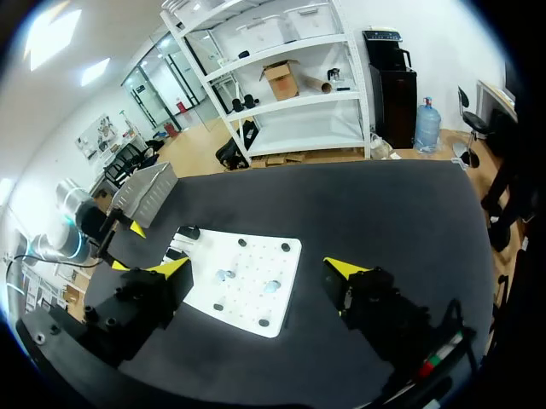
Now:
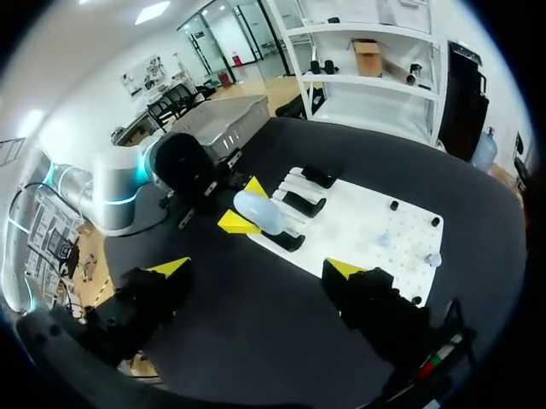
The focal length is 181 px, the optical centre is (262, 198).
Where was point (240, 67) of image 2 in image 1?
[184, 113]
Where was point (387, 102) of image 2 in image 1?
[317, 115]
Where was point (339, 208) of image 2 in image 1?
[202, 255]
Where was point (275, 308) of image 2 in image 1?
[171, 329]
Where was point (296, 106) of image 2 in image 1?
[231, 146]
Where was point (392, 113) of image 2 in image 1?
[323, 125]
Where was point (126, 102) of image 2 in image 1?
[84, 166]
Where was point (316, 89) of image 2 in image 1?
[249, 123]
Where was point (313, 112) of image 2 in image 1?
[247, 148]
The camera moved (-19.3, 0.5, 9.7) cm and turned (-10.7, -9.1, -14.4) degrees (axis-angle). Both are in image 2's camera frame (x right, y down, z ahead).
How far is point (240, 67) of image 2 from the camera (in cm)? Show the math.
In image 1: (184, 113)
Lens distortion: too large to triangulate
Depth ~ 357.1 cm
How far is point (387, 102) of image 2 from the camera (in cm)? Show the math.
In image 1: (317, 115)
Lens distortion: too large to triangulate
Depth ~ 127.7 cm
